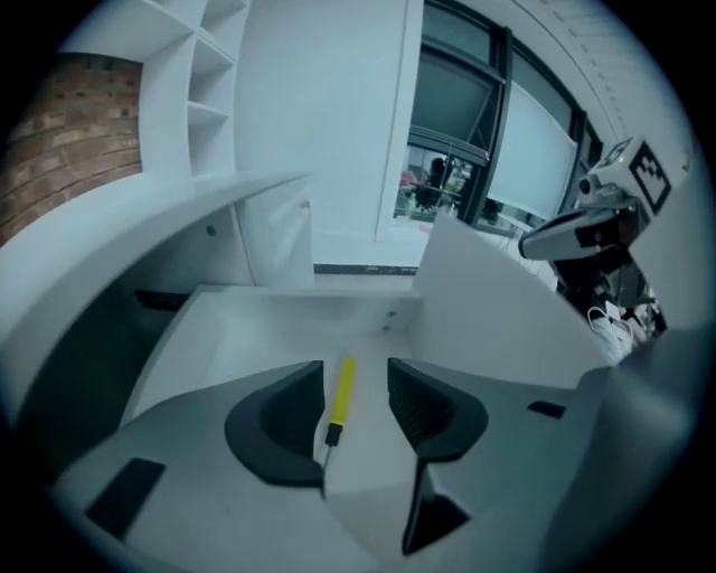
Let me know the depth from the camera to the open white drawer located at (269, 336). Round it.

0.22m

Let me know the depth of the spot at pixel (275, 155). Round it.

0.73m

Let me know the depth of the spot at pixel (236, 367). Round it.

0.18m

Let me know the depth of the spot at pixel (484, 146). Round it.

1.01m

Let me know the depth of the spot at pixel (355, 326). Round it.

0.22m

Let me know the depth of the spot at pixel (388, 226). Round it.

1.09m

